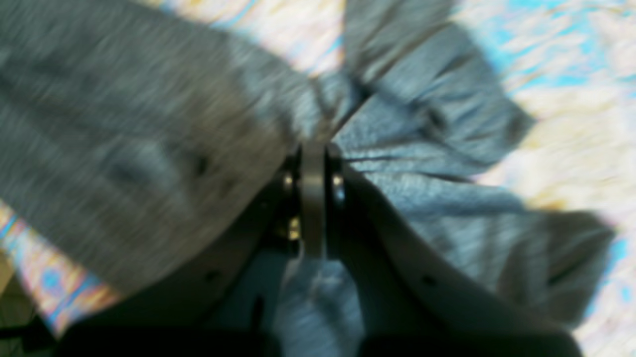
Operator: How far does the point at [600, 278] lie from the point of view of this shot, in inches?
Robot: About 6.6 in.
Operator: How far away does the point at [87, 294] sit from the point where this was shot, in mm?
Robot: About 190 mm.
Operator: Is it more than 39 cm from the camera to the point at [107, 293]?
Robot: No.
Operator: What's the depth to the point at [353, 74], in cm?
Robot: About 21.4 cm.
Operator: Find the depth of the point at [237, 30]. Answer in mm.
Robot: About 231 mm.
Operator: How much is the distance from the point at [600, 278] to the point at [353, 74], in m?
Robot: About 0.213 m.
